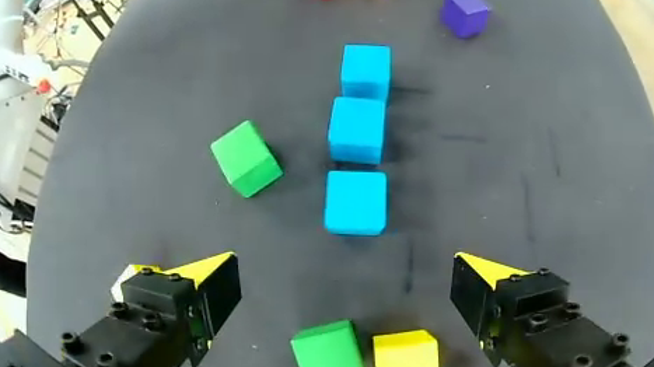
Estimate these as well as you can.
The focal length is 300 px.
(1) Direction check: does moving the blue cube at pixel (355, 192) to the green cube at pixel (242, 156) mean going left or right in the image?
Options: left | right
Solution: left
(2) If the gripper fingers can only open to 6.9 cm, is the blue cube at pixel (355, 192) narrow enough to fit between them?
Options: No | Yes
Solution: Yes
